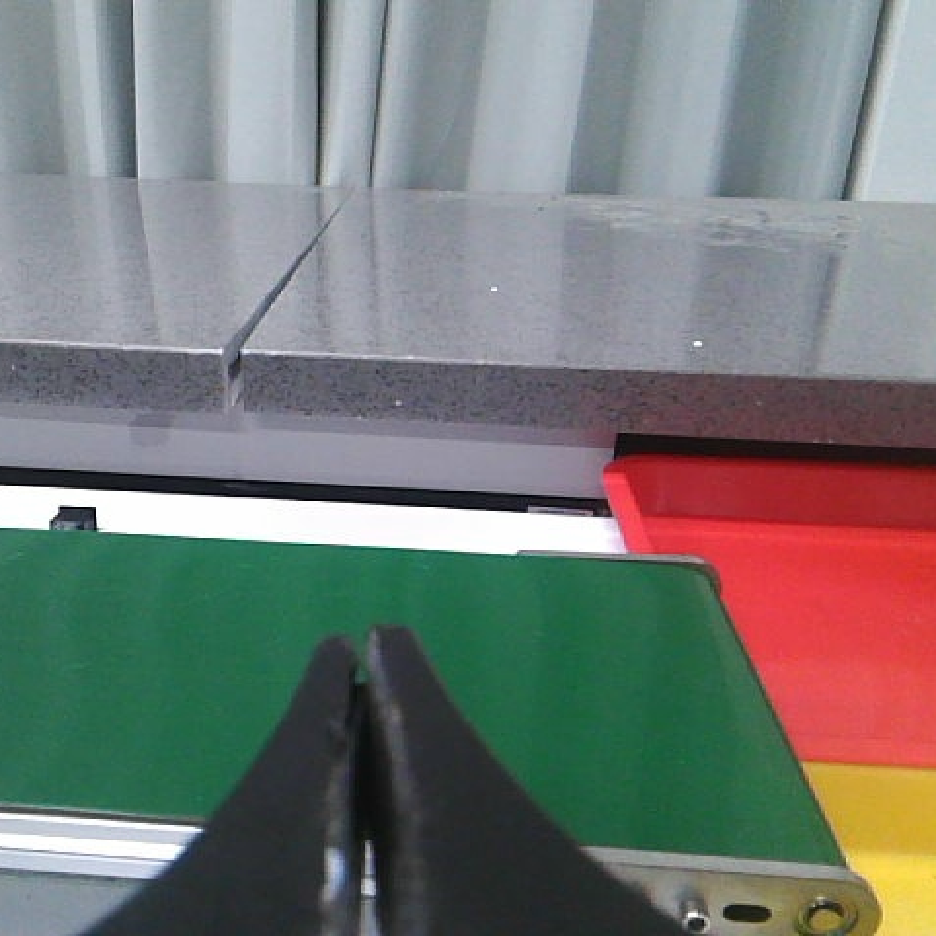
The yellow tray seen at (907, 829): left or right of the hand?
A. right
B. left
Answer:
A
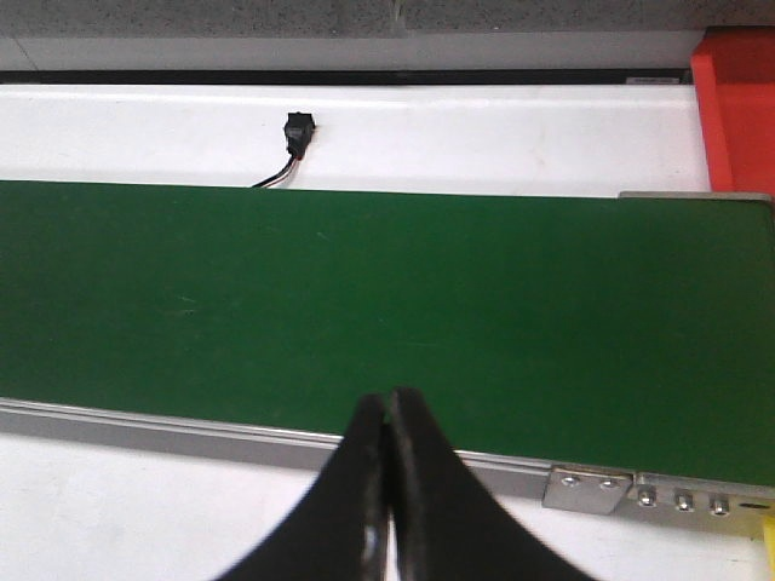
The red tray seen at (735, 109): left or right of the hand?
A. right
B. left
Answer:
A
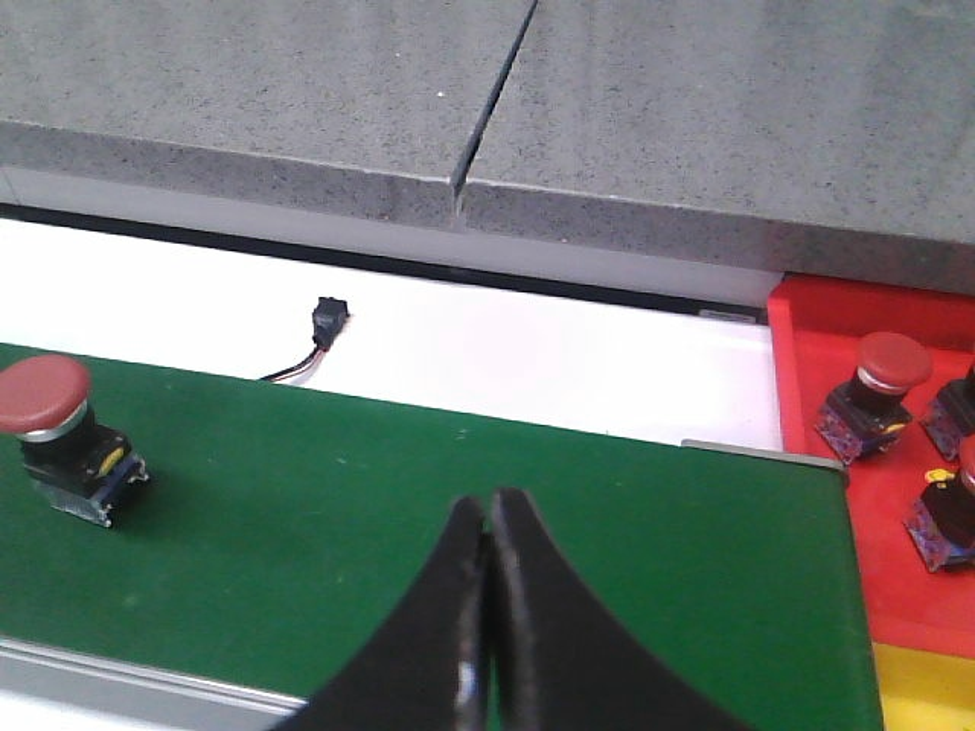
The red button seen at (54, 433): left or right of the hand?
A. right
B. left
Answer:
B
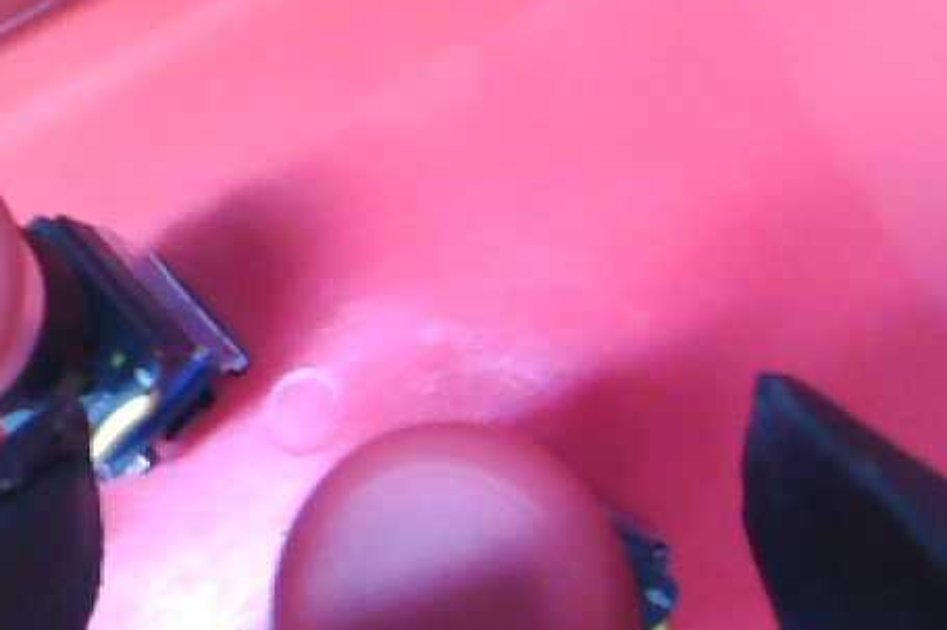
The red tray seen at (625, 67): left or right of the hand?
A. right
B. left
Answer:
A
